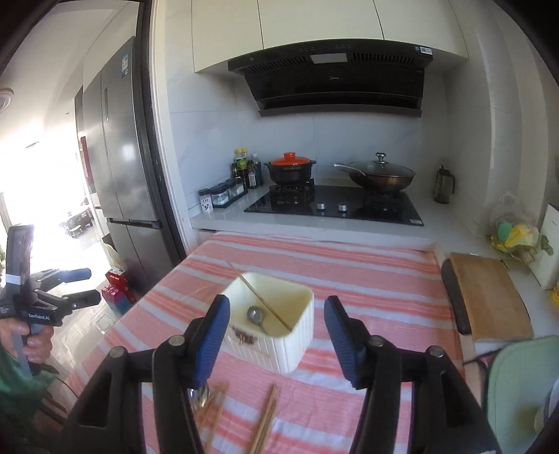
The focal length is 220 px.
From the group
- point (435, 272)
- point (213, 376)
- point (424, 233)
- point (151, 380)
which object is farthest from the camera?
point (424, 233)

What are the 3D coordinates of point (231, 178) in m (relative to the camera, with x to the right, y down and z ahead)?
(-0.251, -0.355, 1.160)

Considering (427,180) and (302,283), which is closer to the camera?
(302,283)

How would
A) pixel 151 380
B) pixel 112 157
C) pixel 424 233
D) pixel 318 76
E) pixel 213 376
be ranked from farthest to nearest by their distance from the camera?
pixel 112 157, pixel 318 76, pixel 424 233, pixel 213 376, pixel 151 380

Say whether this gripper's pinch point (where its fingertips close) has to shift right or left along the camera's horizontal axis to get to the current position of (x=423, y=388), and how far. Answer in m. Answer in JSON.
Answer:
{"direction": "right", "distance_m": 0.053}

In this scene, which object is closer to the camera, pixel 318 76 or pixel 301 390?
pixel 301 390

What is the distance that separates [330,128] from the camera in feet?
3.443

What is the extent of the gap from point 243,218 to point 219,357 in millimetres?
594

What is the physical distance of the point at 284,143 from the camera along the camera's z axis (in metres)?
1.191

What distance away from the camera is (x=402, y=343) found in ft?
1.175

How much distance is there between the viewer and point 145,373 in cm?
6.1

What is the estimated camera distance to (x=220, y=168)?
1125mm

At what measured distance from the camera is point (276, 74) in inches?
32.15

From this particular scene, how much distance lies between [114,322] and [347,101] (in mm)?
2376

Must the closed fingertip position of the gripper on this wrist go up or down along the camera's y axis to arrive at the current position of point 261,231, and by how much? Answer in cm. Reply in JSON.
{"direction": "up", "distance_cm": 7.7}

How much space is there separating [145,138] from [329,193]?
0.914 meters

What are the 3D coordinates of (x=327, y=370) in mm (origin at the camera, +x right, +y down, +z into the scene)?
(97, 244, 346)

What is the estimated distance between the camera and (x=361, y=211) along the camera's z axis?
0.824m

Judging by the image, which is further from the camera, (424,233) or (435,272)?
(424,233)

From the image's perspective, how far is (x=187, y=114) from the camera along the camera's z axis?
0.811 metres

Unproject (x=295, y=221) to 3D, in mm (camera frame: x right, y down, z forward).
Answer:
(74, -76, 805)

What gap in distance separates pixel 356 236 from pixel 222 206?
0.644 m

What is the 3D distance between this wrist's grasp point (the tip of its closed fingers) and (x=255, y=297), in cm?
32.3

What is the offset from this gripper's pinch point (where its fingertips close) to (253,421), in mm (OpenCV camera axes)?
(-39, 270, 139)

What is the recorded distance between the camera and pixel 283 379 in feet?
1.123

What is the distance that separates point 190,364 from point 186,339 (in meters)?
0.013

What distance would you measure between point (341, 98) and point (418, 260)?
0.827m
